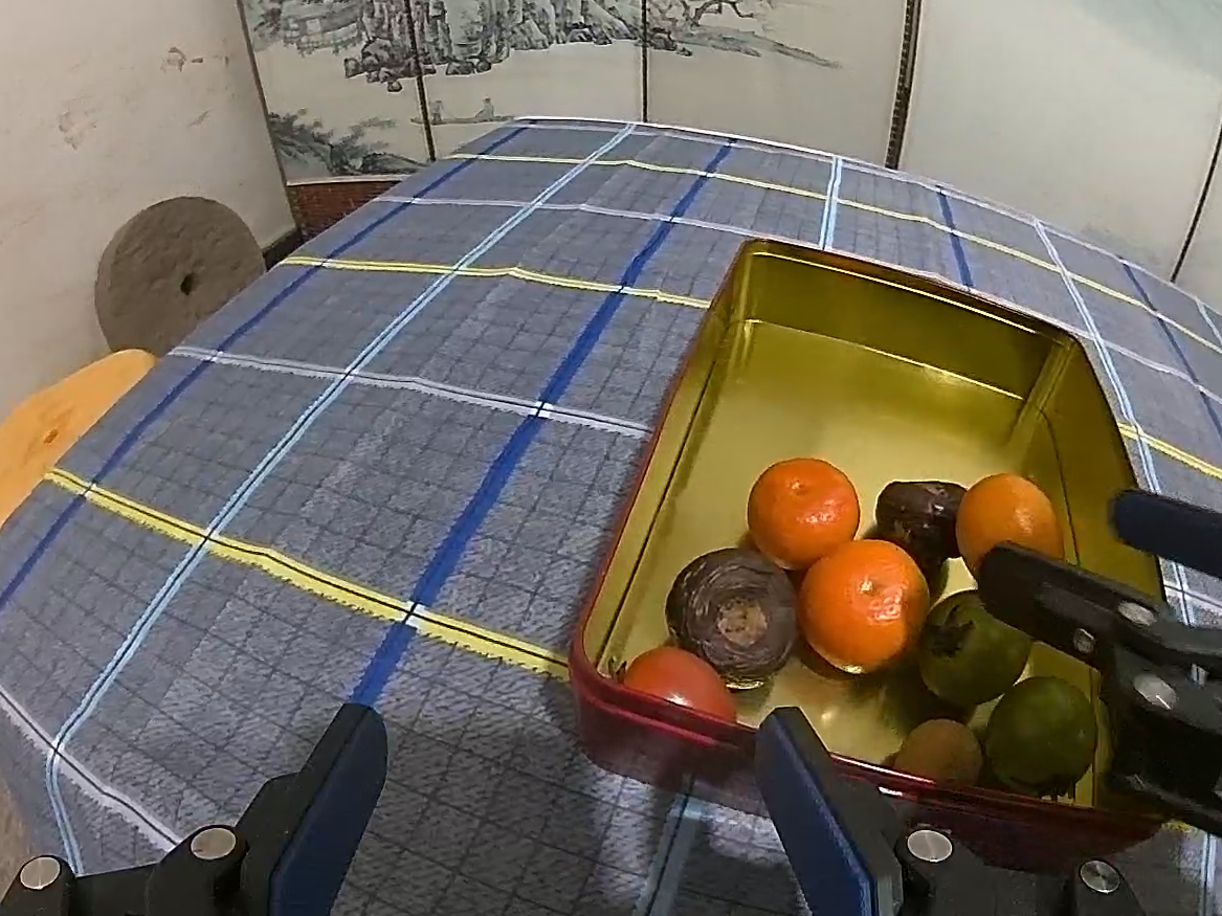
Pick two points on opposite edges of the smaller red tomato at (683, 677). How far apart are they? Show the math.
True span ≈ 2.8 cm
Opposite edges: (632, 660), (731, 694)
Apparent span = √((731 − 632)² + (694 − 660)²) = 105 px
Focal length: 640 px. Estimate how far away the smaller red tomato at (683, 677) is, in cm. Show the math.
Distance from the camera = focal length × true span ÷ apparent span = 640 × 2.8 ÷ 105 = 17.1 cm
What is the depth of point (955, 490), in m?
0.197
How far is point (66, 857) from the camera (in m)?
0.150
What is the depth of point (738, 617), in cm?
17.3
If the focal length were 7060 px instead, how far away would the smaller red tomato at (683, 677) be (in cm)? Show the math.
Distance from the camera = focal length × true span ÷ apparent span = 7060 × 2.8 ÷ 105 = 188.3 cm
